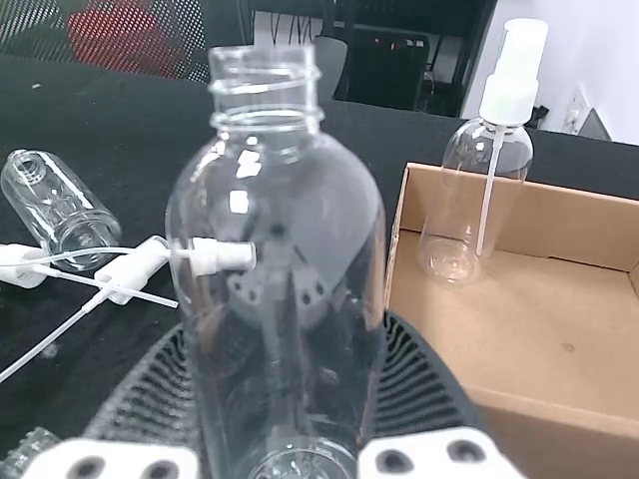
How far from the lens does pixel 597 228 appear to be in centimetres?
30.9

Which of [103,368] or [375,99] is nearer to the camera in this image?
[103,368]

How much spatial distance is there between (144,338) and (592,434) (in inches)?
8.11

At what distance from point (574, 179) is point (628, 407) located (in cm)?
21.6

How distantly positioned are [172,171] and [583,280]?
1.035ft

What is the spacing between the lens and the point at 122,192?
0.341 meters

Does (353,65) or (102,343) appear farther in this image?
(353,65)

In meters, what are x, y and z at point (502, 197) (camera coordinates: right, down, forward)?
(0.113, -0.022, 0.271)

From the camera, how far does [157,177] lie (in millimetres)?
357

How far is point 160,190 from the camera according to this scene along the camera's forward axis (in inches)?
13.59

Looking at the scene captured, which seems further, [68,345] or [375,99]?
[375,99]

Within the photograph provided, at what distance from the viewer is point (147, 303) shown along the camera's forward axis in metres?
0.248

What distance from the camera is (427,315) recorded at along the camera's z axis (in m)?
0.278

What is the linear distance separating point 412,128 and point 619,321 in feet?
0.842

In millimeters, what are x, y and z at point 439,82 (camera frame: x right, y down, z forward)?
(517, -619, 1857)

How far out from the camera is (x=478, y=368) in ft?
0.836

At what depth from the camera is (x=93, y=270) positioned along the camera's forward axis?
0.863 ft
